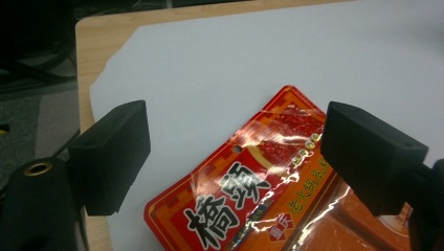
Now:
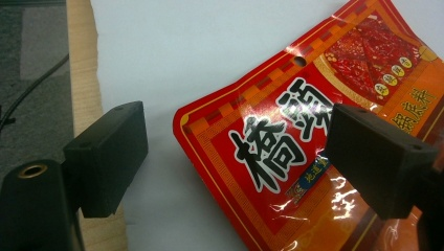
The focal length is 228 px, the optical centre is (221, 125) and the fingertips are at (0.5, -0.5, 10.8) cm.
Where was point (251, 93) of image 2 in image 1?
[201, 179]
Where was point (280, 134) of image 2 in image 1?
[221, 206]
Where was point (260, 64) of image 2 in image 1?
[208, 156]
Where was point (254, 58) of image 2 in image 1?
[205, 151]
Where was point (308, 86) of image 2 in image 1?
[242, 167]
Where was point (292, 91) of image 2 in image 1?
[230, 173]
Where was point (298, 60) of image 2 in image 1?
[236, 148]
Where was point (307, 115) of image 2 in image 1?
[240, 189]
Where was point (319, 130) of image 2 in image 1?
[249, 199]
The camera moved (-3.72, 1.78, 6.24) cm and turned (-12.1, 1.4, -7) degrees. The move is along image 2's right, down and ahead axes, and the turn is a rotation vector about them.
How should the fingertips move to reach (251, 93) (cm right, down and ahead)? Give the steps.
Match in image 1: (201, 179)
Lens distortion: small
Without the rotation = (201, 179) rotated by (12.1, -1.4, 7) degrees = (193, 127)
Shift in x = 193 - 251 = -58 px
Pixels from centre = 193 - 221 = -28 px
Depth = (focal length * move right - pixels from centre * move ahead) / shift = (228 * (-3.72) - (-28) * 6.24) / (-58) = (-848.16 - (-174.72)) / (-58) = -673.44 / (-58) = 11.6 cm
Right of the camera = (x - centre x) * depth / focal length = (251 - 221) * 11.6 / 228 = 1.5 cm
Down from the camera = (y - centre y) * depth / focal length = (93 - 125) * 11.6 / 228 = -1.6 cm
Offset = (right, down, depth) - fingertips = (1.5, -1.6, 11.6) - (0.5, -0.5, 10.8) = (1.0, -1.1, 0.8) cm
Is that point where the fingertips would close? maybe
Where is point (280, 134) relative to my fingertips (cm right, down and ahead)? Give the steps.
Match in image 1: (221, 206)
Lens distortion: small
Without the rotation = (221, 206) rotated by (12.1, -1.4, 7) degrees = (209, 154)
Shift in x = 209 - 280 = -71 px
Pixels from centre = 209 - 221 = -12 px
Depth = (focal length * move right - pixels from centre * move ahead) / shift = (228 * (-3.72) - (-12) * 6.24) / (-71) = (-848.16 - (-74.88)) / (-71) = -773.28 / (-71) = 10.9 cm
Right of the camera = (x - centre x) * depth / focal length = (280 - 221) * 10.9 / 228 = 2.8 cm
Down from the camera = (y - centre y) * depth / focal length = (134 - 125) * 10.9 / 228 = 0.4 cm
Offset = (right, down, depth) - fingertips = (2.8, 0.4, 10.9) - (0.5, -0.5, 10.8) = (2.3, 0.9, 0.1) cm
Is that point where the fingertips would close? maybe
